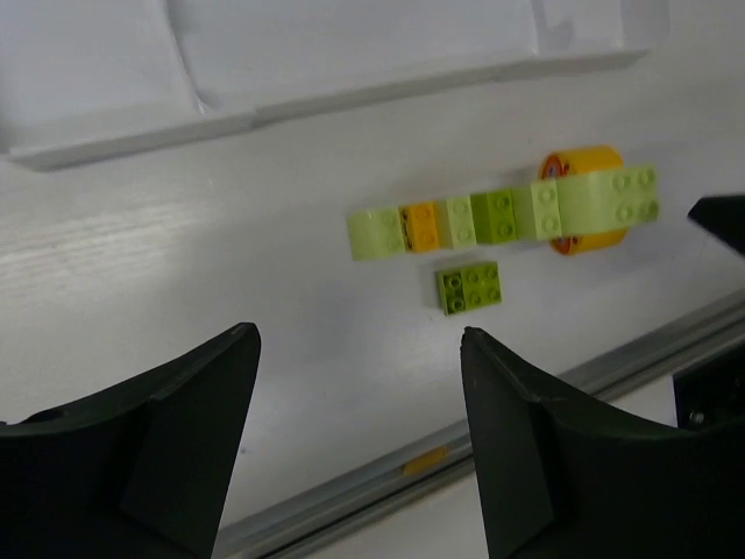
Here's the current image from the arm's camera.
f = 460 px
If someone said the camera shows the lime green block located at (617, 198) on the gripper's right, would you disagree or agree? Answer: agree
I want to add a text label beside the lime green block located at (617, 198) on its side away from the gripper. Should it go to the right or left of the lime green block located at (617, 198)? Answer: right
